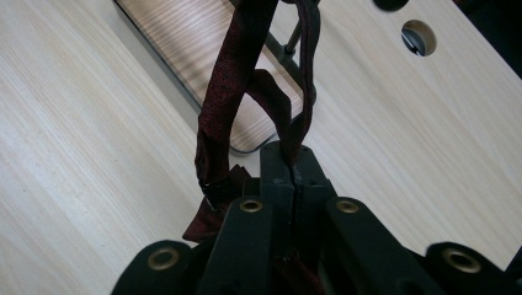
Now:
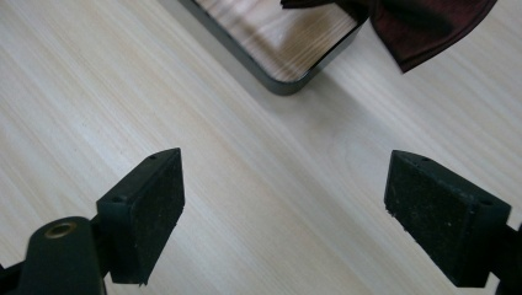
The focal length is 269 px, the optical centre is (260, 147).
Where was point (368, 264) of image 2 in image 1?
out of view
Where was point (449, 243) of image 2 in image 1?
on the gripper
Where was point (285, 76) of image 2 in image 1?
[242, 140]
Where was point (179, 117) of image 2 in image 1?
[141, 166]
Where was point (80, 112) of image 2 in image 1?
[35, 151]
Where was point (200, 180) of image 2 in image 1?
[155, 228]
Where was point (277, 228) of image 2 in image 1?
hidden
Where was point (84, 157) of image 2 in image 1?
[34, 199]
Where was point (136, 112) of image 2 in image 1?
[97, 157]
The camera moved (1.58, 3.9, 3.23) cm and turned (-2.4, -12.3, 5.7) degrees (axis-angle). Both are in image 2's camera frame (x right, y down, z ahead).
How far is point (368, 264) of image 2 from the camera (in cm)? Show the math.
Same point in image 1: out of view, so can't triangulate
Estimated depth: about 19.6 cm
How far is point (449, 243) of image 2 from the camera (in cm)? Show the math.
Same point in image 1: it moves with the camera, so can't triangulate
Estimated depth: about 6.9 cm
